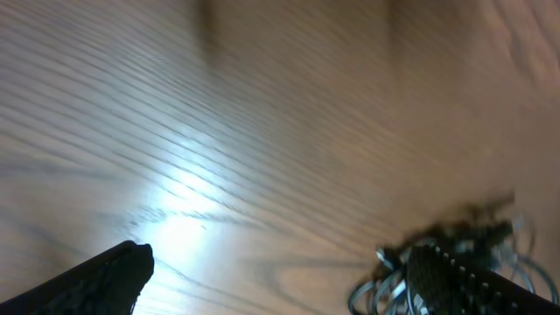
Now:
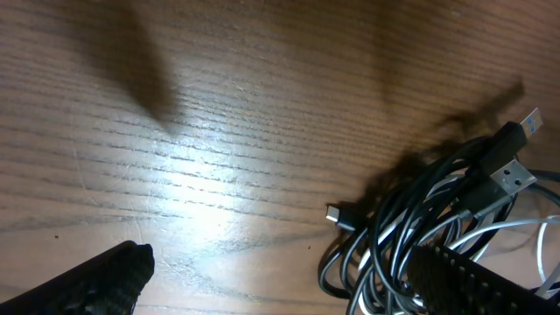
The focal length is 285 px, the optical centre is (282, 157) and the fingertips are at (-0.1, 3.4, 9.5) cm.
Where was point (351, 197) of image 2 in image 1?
[393, 244]
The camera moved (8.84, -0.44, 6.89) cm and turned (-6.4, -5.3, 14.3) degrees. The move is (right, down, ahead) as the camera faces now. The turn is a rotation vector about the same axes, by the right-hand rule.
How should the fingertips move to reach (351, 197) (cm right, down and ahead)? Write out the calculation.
Match in image 1: (393, 244)
Lens distortion: small
Without the rotation = (393, 244) rotated by (6.4, 5.3, -14.3) degrees = (436, 180)
Disparity in x = 436 - 351 = 85 px
Pixels from centre = 436 - 282 = 154 px
Depth = (focal length · move right - pixels from centre · move ahead) / disparity = (285 · 8.84 - 154 · 6.89) / 85 = (2519.4 - 1061.06) / 85 = 1458.34 / 85 = 17.2 cm
Right of the camera = (x - centre x) · depth / focal length = (351 - 282) · 17.2 / 285 = 4.2 cm
Down from the camera = (y - centre y) · depth / focal length = (197 - 157) · 17.2 / 285 = 2.4 cm
Offset = (right, down, depth) - fingertips = (4.2, 2.4, 17.2) - (-0.1, 3.4, 9.5) = (4.3, -1.0, 7.7) cm
Between the fingers? no
